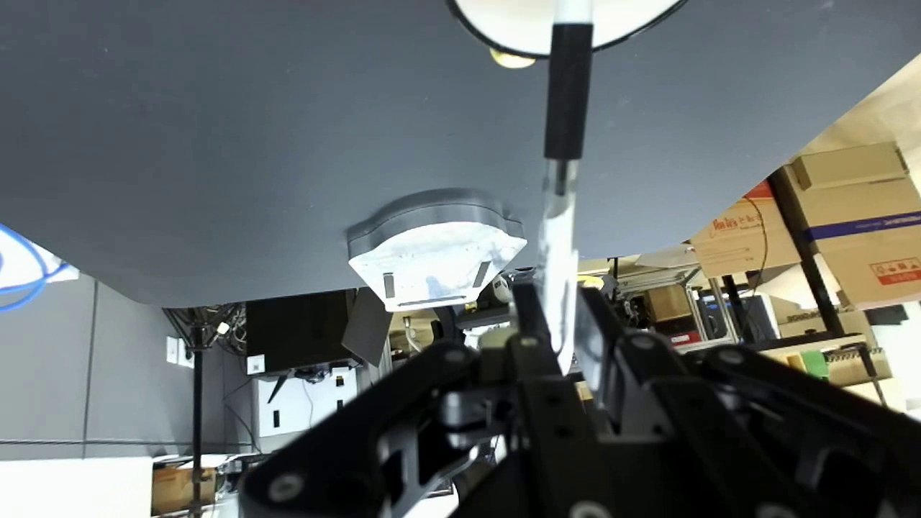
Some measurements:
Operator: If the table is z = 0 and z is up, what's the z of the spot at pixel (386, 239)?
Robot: 0.020 m
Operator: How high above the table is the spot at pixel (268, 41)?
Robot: 0.000 m
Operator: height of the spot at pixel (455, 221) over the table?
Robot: 0.017 m
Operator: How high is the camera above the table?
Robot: 0.215 m
